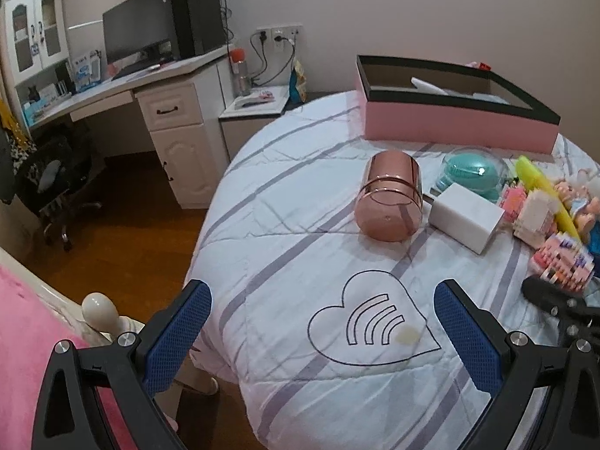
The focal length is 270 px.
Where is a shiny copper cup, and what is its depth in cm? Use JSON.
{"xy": [388, 201], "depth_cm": 16.1}
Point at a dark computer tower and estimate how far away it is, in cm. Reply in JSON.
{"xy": [196, 32], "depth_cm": 89.8}
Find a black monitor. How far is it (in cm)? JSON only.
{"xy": [136, 25], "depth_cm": 95.3}
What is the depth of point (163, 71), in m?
0.818
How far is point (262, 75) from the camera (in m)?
1.321
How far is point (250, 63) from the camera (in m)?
1.279
